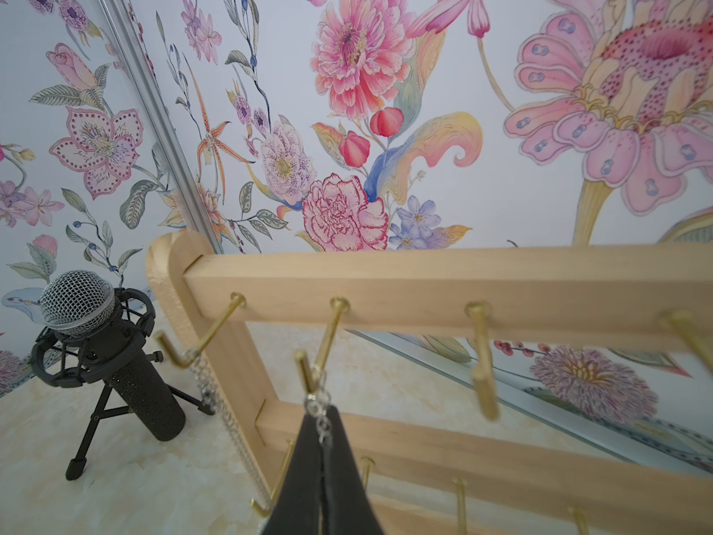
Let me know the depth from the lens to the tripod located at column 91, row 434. 0.327 metres
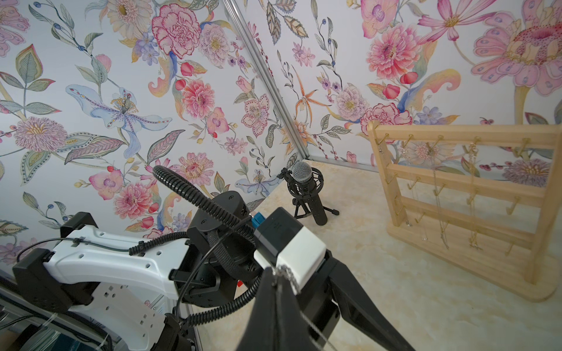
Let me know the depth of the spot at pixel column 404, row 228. 0.473 metres
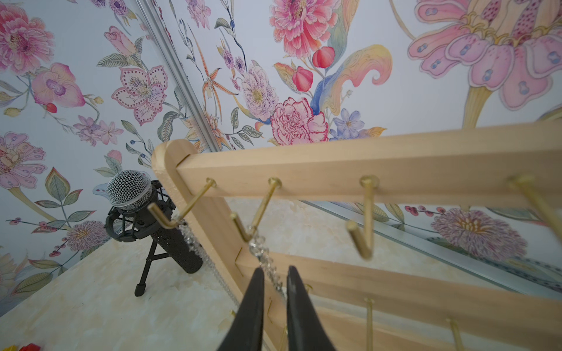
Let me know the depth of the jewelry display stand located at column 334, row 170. 0.077 metres
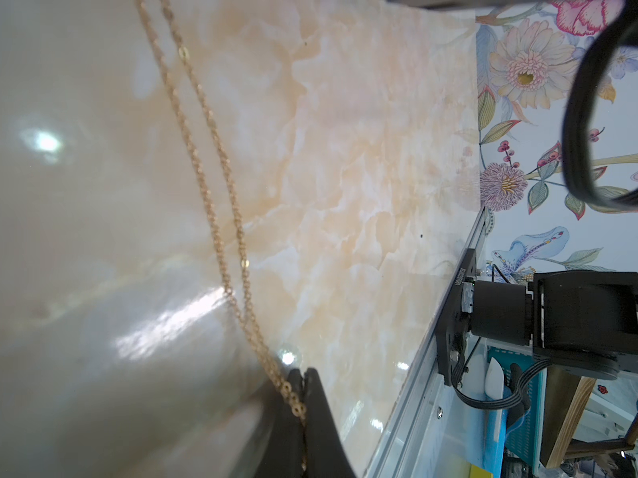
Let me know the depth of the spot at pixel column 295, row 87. 0.095 metres
